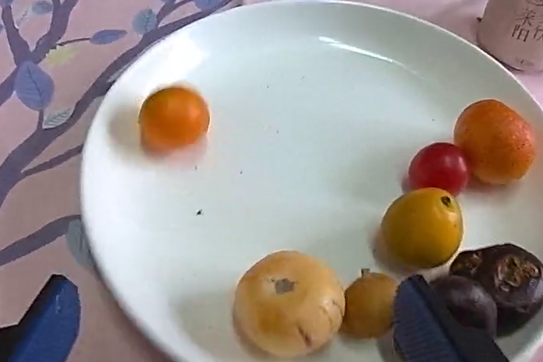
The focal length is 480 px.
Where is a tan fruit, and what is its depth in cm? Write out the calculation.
Location: (288, 300)
Edge pixels: (239, 280), (338, 329)
Size in the image = sqrt((338 - 239)^2 + (329 - 280)^2) = 110 px
Real size ≈ 4.2 cm
Distance = focal length * real size / size in the image = 480 * 4.2 / 110 = 18.3 cm
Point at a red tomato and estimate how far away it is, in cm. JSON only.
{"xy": [439, 167], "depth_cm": 21.8}
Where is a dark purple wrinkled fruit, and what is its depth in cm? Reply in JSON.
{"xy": [465, 297], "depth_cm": 15.7}
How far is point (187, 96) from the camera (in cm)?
24.1
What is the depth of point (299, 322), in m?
0.165
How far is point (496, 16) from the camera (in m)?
0.304
